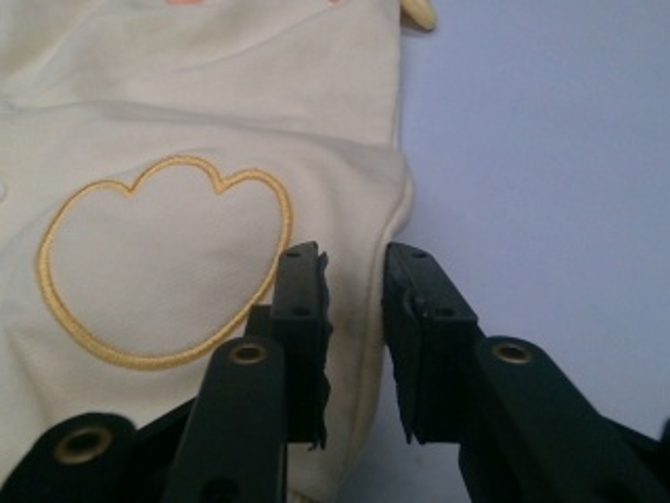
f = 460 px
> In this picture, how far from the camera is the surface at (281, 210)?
0.130 metres.
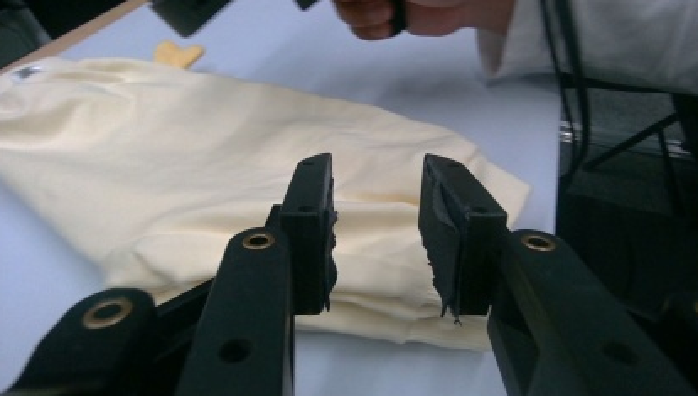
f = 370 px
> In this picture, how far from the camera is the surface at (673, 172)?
0.917 metres.
